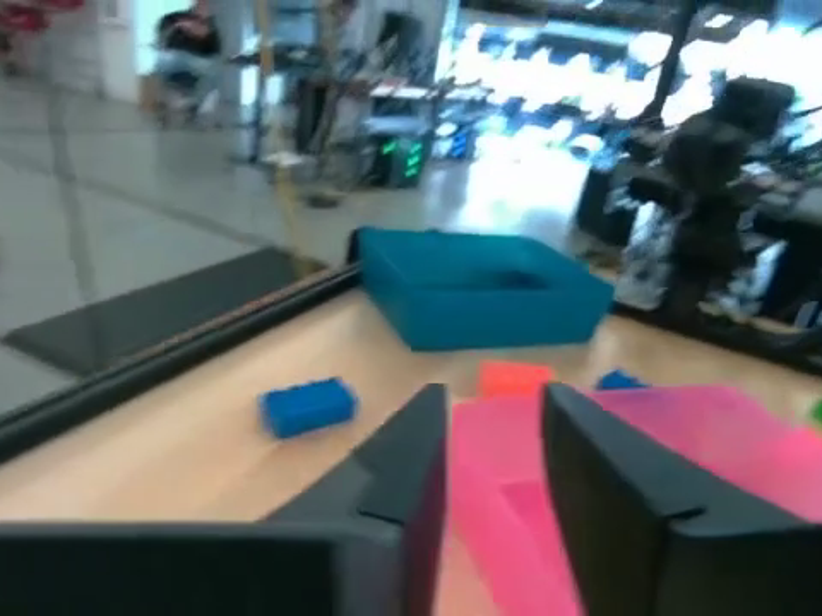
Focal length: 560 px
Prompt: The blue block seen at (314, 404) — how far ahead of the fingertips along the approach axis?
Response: 0.256 m

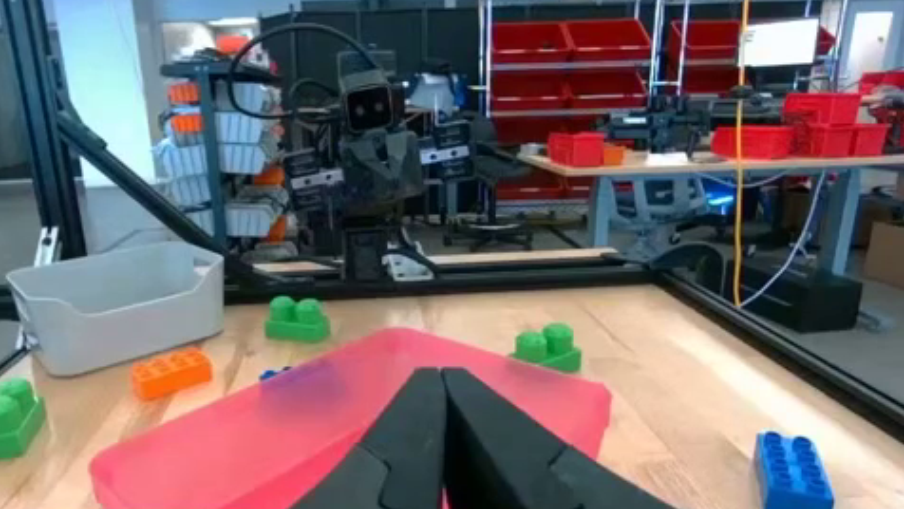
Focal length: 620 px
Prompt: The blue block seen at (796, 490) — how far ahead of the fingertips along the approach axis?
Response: 0.189 m

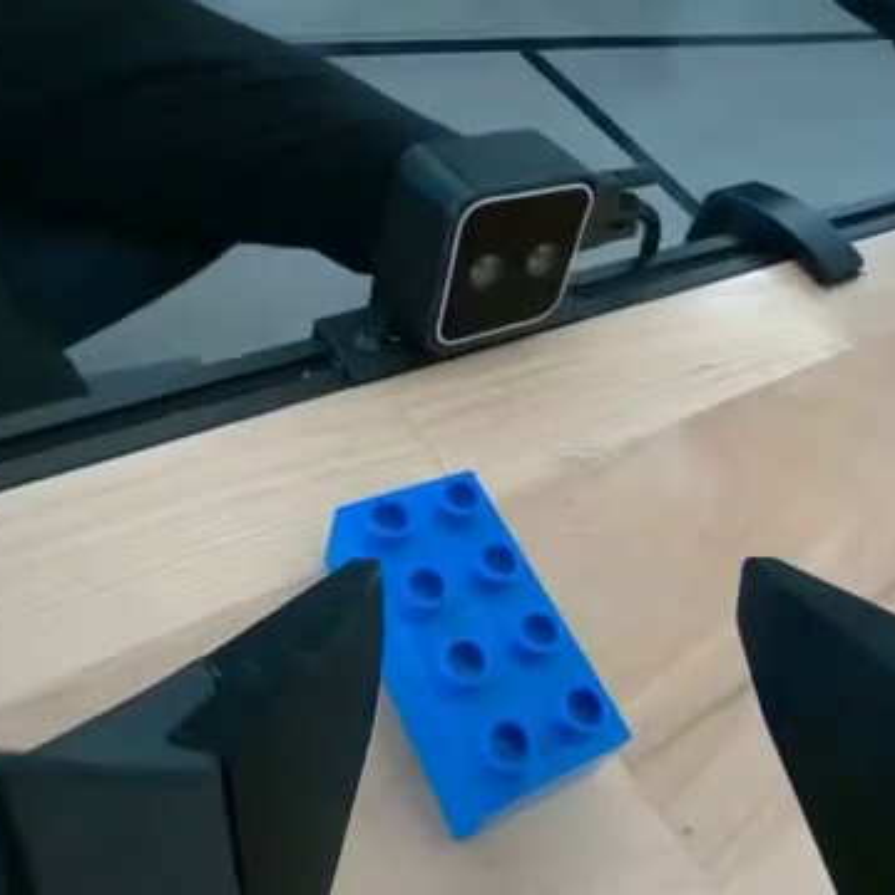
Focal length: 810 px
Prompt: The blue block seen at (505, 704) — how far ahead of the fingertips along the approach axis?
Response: 0.028 m

